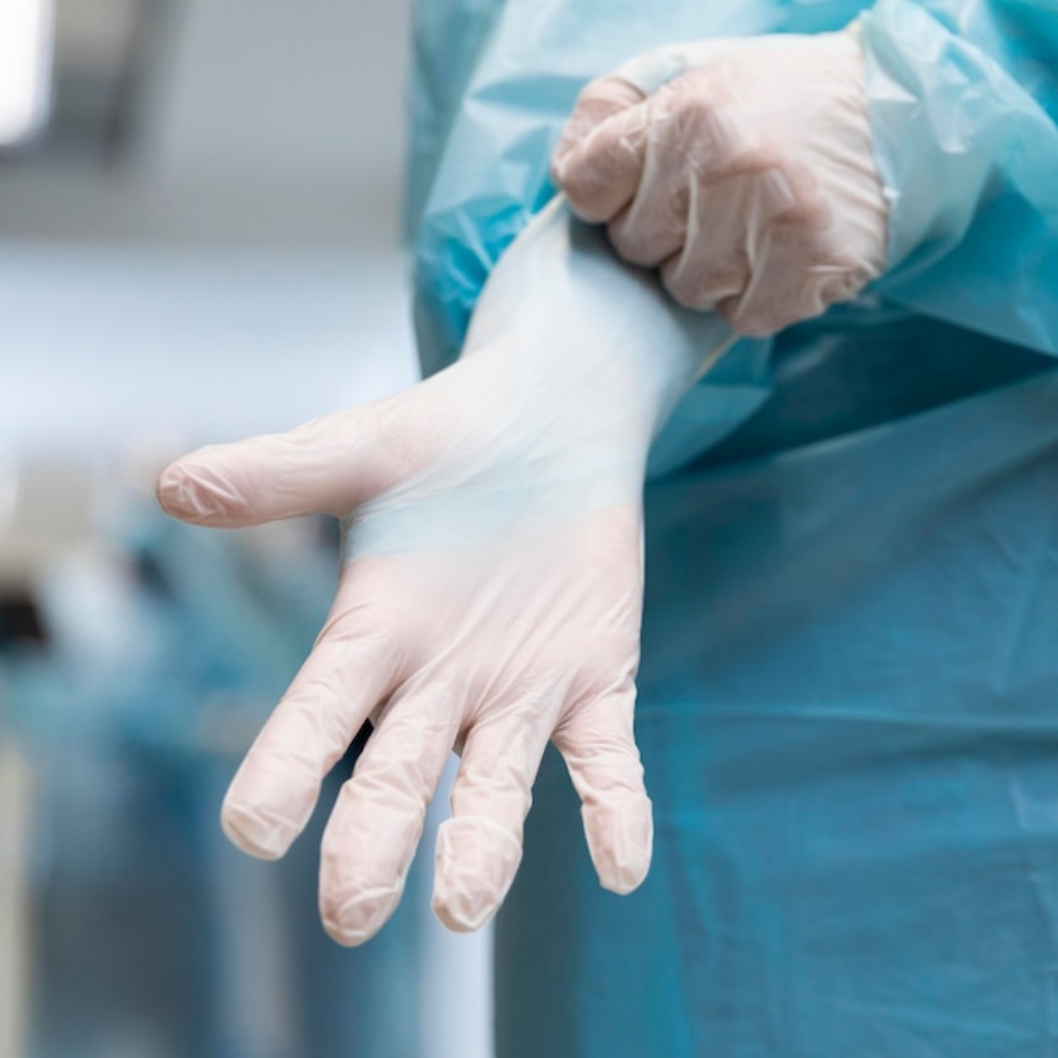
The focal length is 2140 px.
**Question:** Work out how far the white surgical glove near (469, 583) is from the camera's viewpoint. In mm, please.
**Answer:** Close to 632 mm.

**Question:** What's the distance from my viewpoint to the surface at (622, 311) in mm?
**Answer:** The depth is 696 mm.

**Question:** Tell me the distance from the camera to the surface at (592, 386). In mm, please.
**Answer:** Depth: 677 mm.

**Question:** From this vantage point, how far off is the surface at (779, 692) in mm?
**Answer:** That's 753 mm.

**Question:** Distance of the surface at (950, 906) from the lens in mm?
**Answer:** Estimated at 716 mm.

